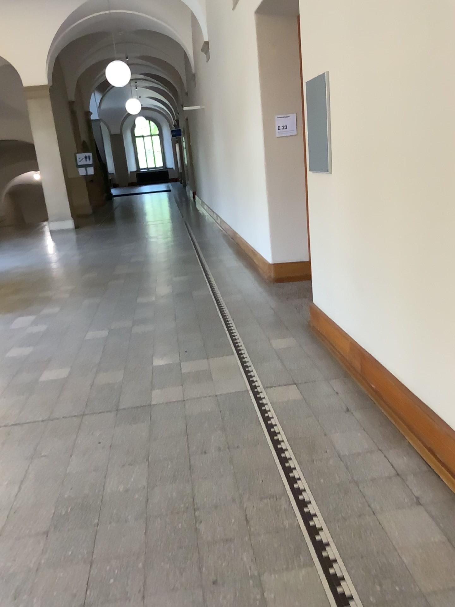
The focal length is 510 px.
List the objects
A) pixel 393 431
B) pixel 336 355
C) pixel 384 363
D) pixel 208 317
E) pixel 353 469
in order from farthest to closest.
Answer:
pixel 208 317 > pixel 336 355 > pixel 384 363 > pixel 393 431 > pixel 353 469

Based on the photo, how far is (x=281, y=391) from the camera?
308 cm

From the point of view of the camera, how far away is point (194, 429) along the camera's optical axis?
2743 mm

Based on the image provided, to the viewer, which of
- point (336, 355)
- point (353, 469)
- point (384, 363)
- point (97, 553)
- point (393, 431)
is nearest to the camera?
point (97, 553)

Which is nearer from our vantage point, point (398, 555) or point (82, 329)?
point (398, 555)

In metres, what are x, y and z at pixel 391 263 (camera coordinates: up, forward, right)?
(0.20, 2.48, 0.80)

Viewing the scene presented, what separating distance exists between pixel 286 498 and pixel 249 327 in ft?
7.16

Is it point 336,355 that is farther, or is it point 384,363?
point 336,355

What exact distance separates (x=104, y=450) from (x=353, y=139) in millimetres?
2115

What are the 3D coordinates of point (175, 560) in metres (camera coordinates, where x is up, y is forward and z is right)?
(-0.94, 1.87, -0.19)

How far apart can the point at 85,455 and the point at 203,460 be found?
2.04 feet

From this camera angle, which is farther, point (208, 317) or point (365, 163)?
point (208, 317)

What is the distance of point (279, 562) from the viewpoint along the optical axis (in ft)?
5.94

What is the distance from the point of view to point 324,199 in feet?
11.1

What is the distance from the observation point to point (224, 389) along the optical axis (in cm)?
319

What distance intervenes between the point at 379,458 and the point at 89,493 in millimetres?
1329

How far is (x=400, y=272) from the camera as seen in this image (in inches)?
94.3

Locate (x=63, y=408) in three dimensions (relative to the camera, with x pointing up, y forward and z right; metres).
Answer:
(-0.64, 3.11, -1.00)

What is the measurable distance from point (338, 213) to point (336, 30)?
1.03 meters

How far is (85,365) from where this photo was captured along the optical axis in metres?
3.76

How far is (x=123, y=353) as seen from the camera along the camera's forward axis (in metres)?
3.92

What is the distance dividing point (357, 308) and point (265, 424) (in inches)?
35.5

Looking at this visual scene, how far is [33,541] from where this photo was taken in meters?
2.03
